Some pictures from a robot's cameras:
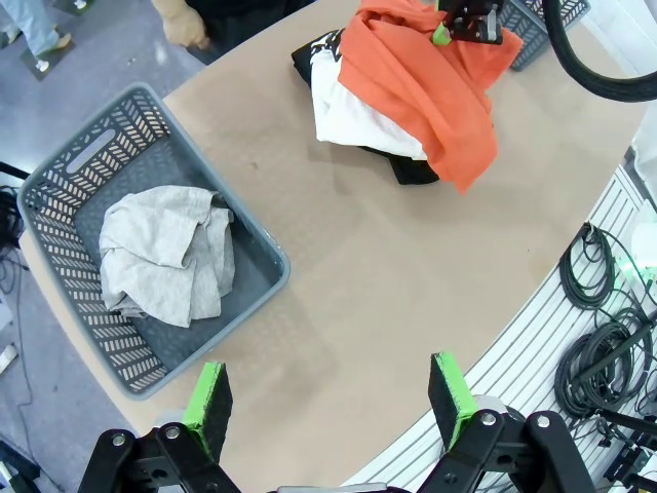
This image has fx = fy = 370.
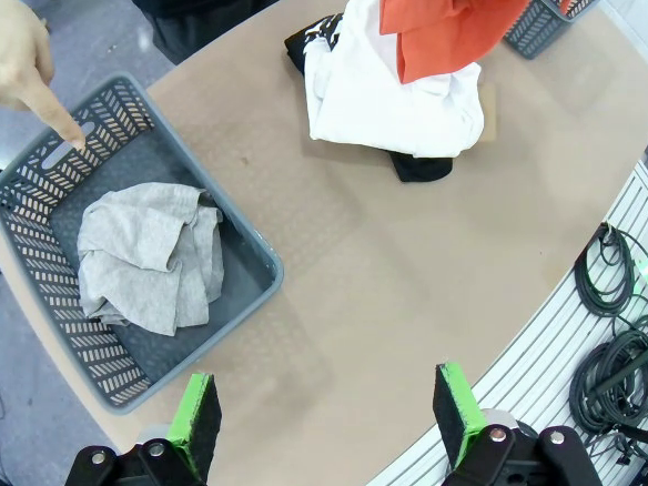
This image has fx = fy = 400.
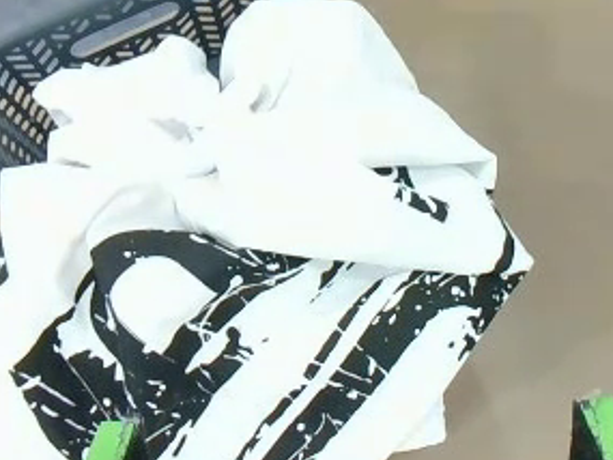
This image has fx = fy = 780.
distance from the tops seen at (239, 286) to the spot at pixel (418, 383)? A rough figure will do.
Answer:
approx 0.10 m
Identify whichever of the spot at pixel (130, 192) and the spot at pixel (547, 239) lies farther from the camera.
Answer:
It would be the spot at pixel (547, 239).
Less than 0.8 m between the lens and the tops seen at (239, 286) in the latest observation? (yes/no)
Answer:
Yes
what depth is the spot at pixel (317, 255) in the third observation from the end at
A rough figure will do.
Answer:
About 0.48 m from the camera.
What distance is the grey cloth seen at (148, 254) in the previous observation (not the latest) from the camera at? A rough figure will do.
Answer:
Somewhere near 0.39 m.
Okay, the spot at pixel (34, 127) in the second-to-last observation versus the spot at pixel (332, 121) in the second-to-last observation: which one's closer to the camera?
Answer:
The closer one is the spot at pixel (332, 121) in the second-to-last observation.
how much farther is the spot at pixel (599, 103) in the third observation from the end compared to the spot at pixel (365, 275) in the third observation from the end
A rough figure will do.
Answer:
The spot at pixel (599, 103) in the third observation from the end is farther by 0.09 m.
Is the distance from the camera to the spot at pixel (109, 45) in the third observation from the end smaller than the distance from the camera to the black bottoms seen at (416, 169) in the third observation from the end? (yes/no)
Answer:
No
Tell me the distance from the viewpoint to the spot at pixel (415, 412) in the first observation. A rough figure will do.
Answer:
Approximately 0.46 m.
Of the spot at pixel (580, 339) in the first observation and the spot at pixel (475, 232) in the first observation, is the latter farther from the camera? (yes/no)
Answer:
No
